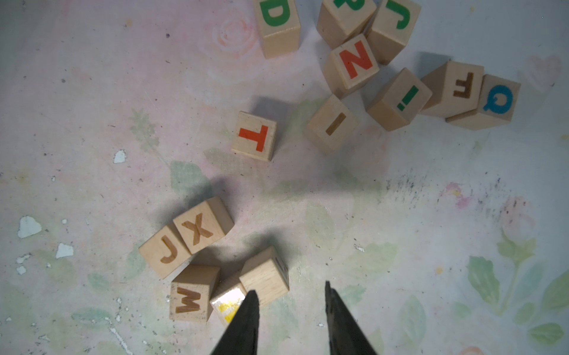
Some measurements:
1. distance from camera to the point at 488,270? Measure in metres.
~0.196 metres
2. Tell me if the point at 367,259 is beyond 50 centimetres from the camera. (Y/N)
N
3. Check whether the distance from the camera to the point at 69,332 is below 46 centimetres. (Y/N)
Y
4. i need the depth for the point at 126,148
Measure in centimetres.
~17.6 centimetres
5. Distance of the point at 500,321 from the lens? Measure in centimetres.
~20.0 centimetres
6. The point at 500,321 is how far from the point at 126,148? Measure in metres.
~0.391 metres
